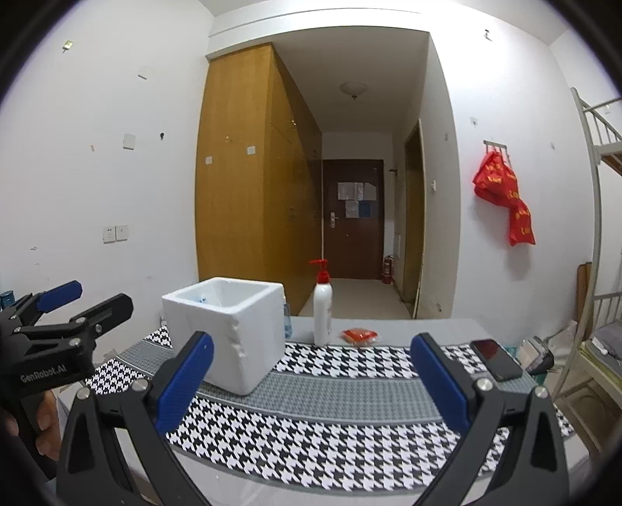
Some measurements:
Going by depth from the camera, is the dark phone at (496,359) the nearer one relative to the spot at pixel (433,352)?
no

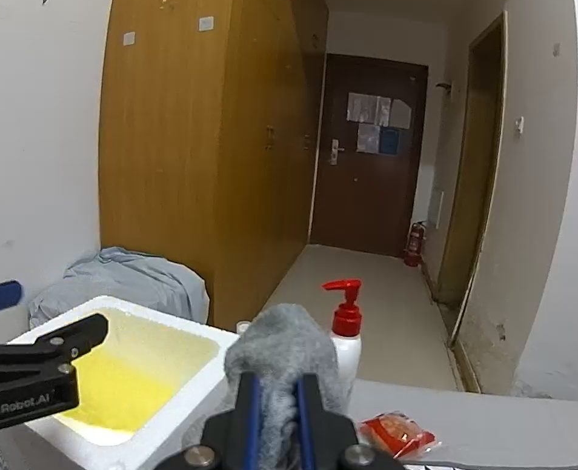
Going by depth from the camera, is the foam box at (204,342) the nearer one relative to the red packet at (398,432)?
yes

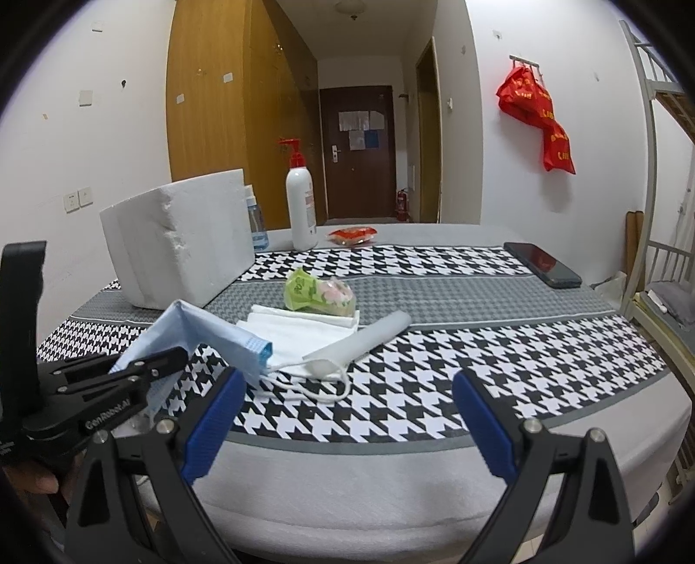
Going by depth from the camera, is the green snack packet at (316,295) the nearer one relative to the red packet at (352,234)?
yes

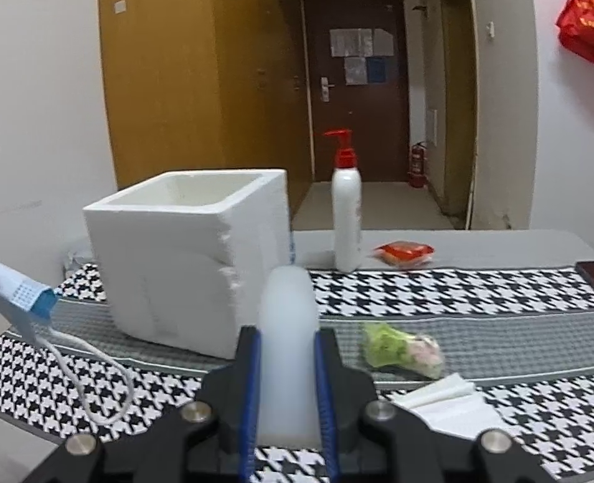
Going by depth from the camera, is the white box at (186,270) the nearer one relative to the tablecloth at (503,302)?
yes

